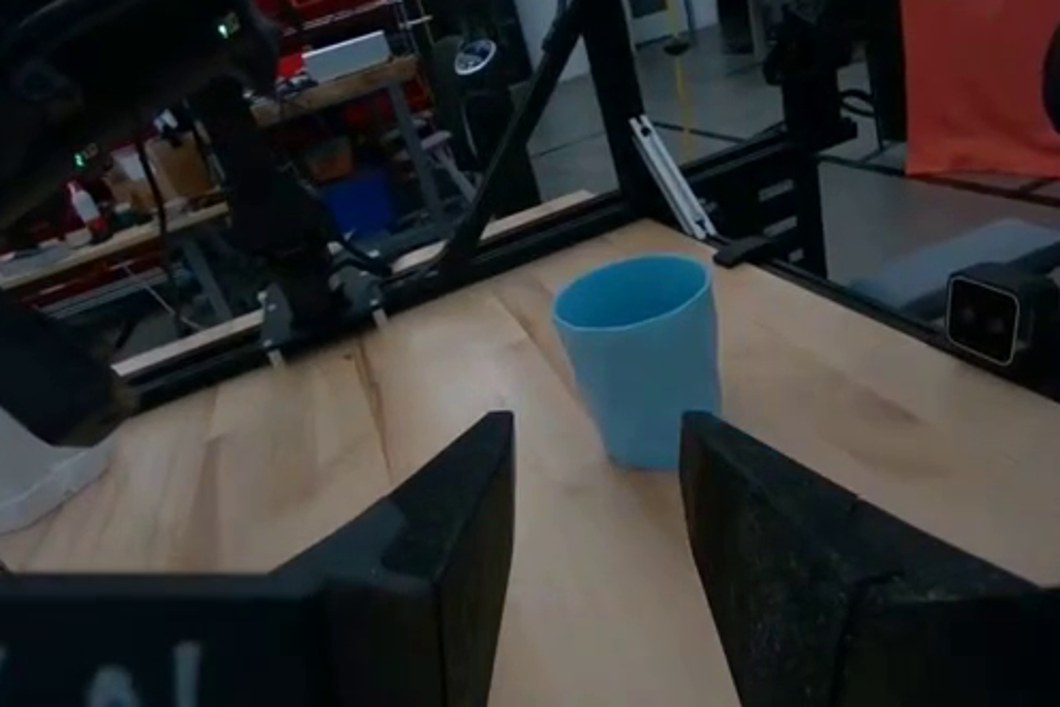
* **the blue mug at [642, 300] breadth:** 0.08 m.
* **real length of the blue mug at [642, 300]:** 0.12 m.
